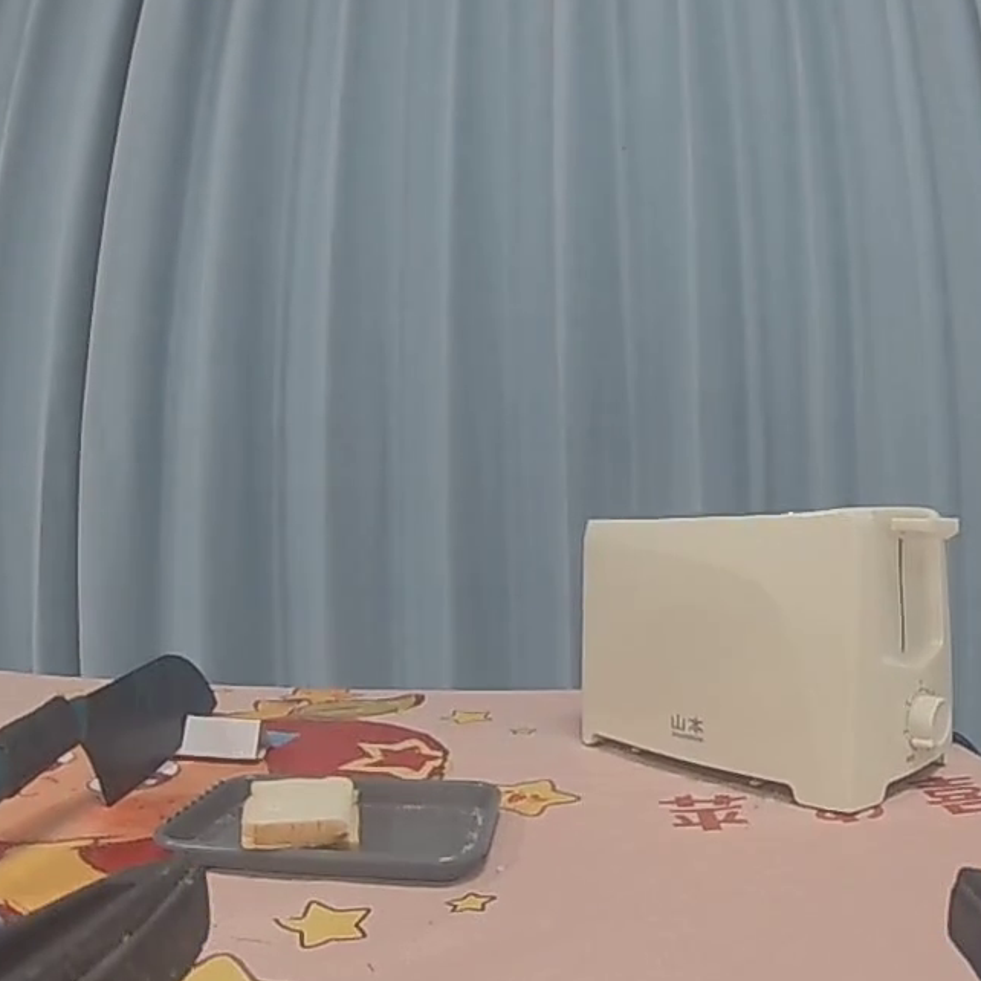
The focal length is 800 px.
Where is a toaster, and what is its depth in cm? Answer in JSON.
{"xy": [763, 647], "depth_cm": 42.4}
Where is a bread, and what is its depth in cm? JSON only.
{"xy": [284, 809], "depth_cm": 33.8}
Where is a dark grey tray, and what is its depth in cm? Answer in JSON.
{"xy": [427, 833], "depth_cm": 36.4}
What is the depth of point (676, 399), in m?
1.227
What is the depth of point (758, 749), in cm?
42.4
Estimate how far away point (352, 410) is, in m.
1.233
